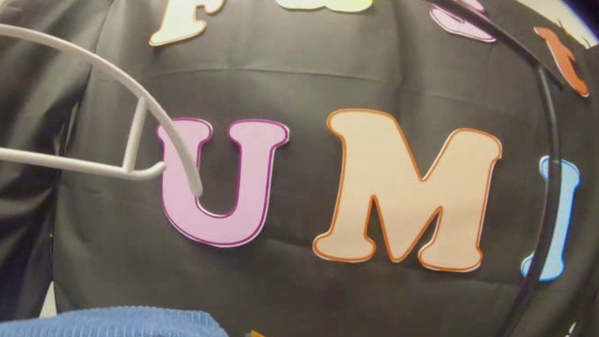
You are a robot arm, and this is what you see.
Of the spot at pixel x=176, y=24 and the spot at pixel x=258, y=243, the more remote from the camera is the spot at pixel x=176, y=24.
The actual distance between the spot at pixel x=190, y=210 and the spot at pixel x=28, y=95 is close to 23.4 inches.
From the viewpoint of this photo, the spot at pixel x=190, y=210 is 21.9 inches away.
The spot at pixel x=231, y=273 has a depth from the camera of 20.5 inches.
Looking through the camera, the spot at pixel x=28, y=95 is about 19.0 inches away.
From the viewpoint of this photo, the spot at pixel x=298, y=93 is 21.6 inches away.
The depth of the spot at pixel x=54, y=187 is 22.8 inches.
